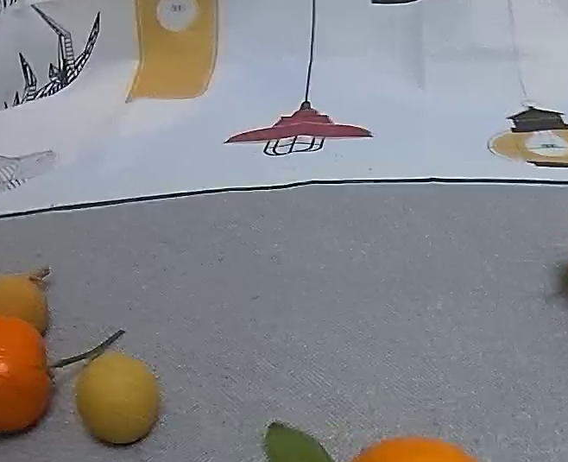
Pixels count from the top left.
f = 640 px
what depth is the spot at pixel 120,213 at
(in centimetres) 32.1 centimetres
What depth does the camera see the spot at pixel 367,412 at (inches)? 7.3 inches
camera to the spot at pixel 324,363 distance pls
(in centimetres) 20.9 centimetres
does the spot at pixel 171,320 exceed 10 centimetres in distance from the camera Yes
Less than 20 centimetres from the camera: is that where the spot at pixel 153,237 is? No
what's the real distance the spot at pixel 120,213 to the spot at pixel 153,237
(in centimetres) 3.6 centimetres
